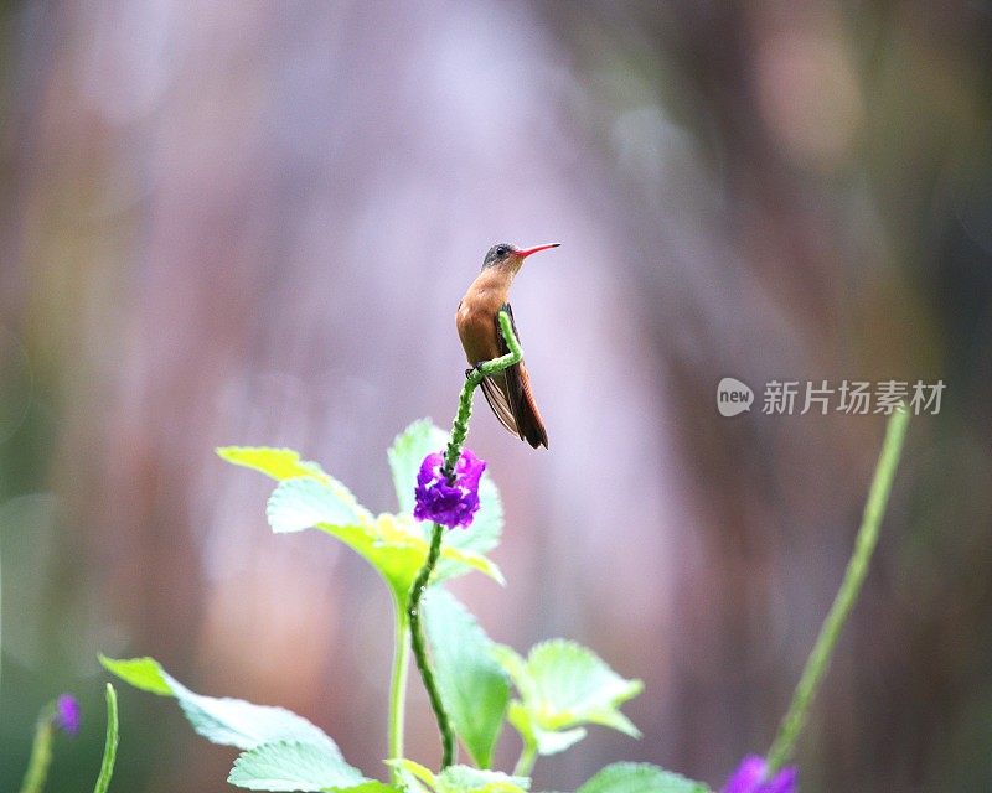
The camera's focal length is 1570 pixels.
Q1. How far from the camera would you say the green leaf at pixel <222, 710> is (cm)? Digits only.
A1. 76.2

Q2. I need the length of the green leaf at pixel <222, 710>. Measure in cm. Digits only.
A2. 12.2

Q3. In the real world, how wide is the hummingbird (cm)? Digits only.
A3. 2.6

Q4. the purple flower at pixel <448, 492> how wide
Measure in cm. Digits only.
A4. 3.2

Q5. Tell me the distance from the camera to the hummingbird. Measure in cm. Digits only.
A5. 74.8

